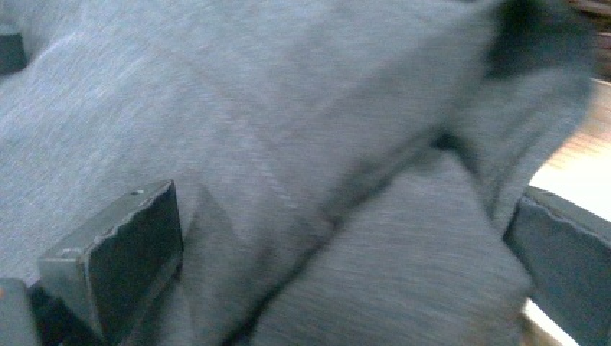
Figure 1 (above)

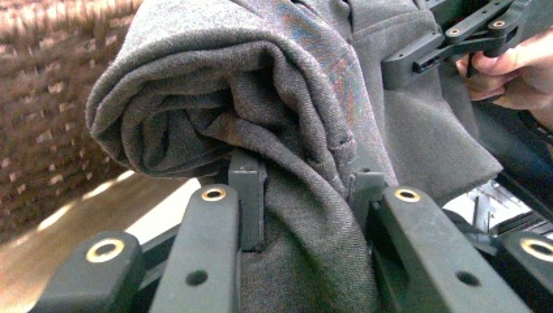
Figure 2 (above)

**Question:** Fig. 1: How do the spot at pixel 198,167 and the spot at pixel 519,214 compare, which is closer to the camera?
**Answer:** the spot at pixel 519,214

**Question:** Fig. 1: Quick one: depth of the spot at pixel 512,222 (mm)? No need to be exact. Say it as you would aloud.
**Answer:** eighty millimetres

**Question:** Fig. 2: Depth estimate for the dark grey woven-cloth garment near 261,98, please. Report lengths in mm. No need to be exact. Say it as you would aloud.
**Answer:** ninety-one millimetres

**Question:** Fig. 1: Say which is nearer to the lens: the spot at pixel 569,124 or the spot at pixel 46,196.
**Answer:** the spot at pixel 569,124

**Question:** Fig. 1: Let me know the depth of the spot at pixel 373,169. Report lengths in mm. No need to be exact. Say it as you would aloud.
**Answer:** ninety-four millimetres

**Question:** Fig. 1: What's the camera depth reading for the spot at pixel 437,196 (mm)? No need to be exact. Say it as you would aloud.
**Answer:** ninety-one millimetres

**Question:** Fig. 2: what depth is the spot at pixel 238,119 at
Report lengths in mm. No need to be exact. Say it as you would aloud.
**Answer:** ninety-four millimetres

